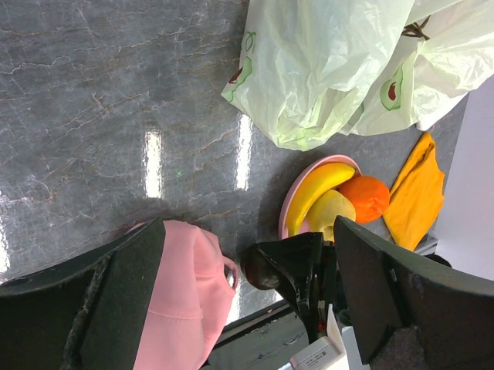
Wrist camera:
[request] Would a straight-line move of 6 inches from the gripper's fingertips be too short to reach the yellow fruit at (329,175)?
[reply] Yes.
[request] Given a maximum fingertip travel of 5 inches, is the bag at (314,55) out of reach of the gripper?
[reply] Yes.
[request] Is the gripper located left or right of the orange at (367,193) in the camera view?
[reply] Left.
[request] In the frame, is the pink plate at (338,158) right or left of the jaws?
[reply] Right.
